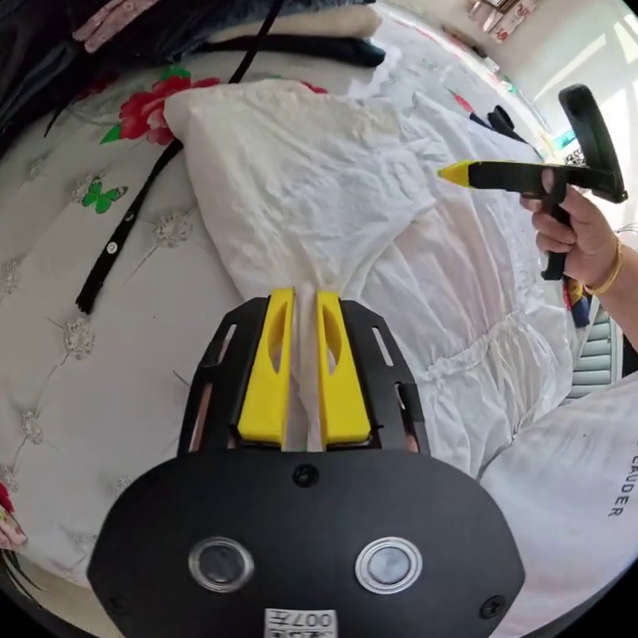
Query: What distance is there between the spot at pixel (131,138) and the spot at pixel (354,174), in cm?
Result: 33.4 cm.
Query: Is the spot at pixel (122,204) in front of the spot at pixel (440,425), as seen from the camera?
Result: Yep.
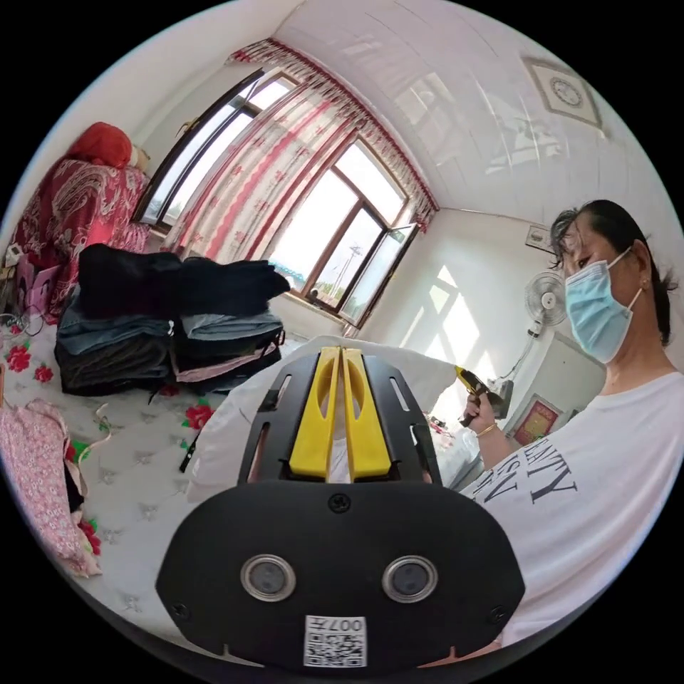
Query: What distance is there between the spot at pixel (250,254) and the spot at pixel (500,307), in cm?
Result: 378.0 cm.
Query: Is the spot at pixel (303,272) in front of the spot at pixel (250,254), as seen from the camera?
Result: Nope.
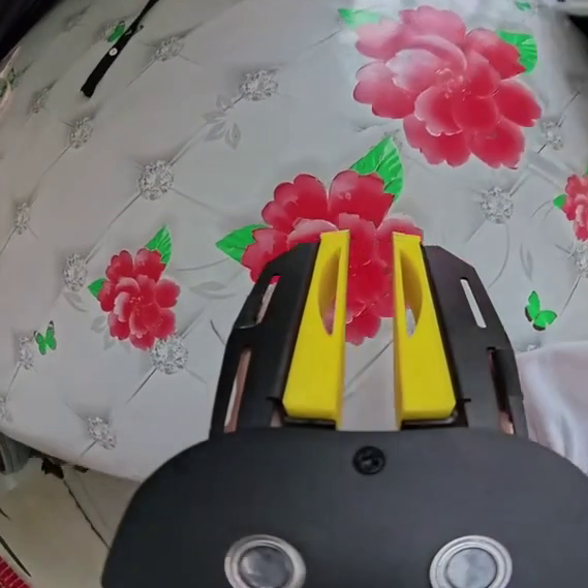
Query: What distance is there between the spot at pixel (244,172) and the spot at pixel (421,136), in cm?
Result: 20.5 cm.
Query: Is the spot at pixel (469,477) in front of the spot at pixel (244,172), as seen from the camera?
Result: Yep.
